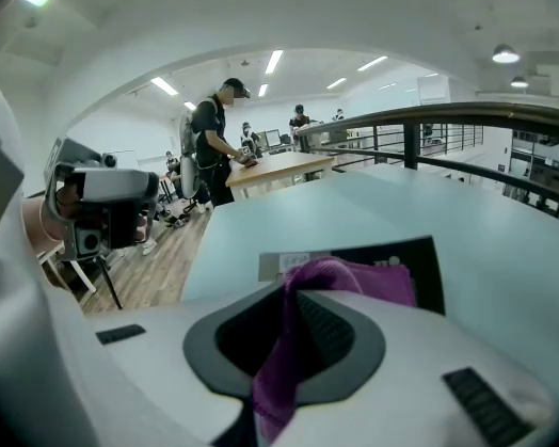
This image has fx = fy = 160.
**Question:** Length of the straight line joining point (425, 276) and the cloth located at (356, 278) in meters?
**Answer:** 0.065

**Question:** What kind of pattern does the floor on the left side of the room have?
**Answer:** Wood-grain planks

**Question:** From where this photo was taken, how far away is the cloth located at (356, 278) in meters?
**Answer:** 0.101

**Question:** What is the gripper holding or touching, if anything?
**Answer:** The gripper appears to be holding or touching a piece of purple fabric.

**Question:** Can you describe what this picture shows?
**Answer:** A wide-angle view from a gripper shows purple fabric at a pale table in a bright white room, with people working at other tables and another handheld device on the left.

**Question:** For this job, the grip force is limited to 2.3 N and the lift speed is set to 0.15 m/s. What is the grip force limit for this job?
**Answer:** The grip force limit is 2.3 N.

